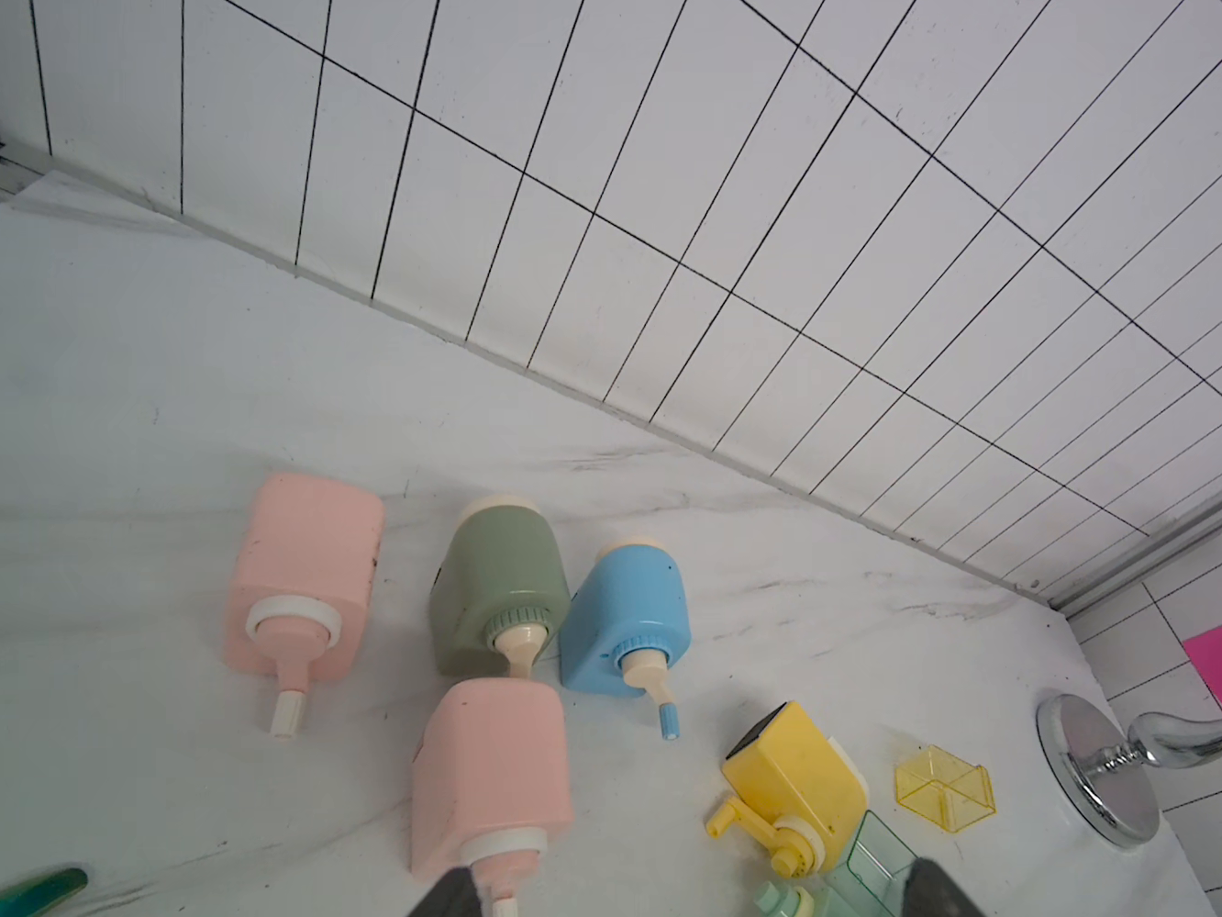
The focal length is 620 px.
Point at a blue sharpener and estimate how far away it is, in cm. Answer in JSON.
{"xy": [627, 614], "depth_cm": 34.0}
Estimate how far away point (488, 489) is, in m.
0.441
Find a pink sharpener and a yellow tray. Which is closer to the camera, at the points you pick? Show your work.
Pink sharpener: pixel (304, 565), depth ≈ 26.2 cm
Yellow tray: pixel (944, 788), depth ≈ 46.6 cm
Depths: 26.2 < 46.6
Closer to the camera: pink sharpener
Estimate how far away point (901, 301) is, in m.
0.549
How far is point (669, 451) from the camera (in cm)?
58.8
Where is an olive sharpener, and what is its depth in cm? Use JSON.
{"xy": [499, 587], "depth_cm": 30.6}
